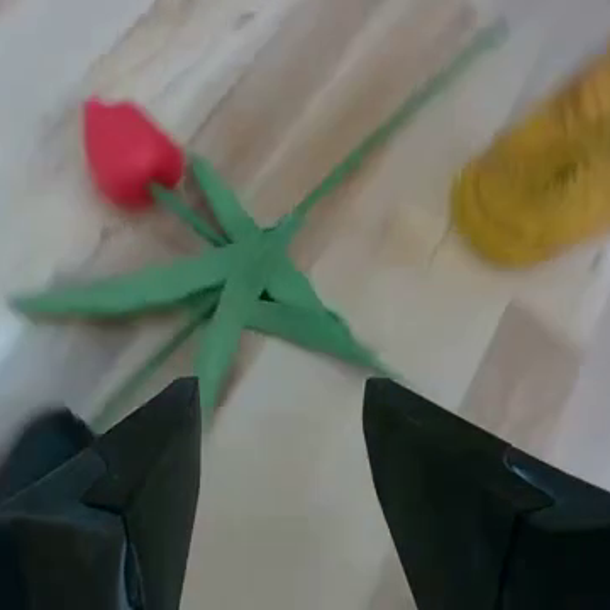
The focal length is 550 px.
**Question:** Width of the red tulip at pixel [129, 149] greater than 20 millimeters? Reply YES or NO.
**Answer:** YES.

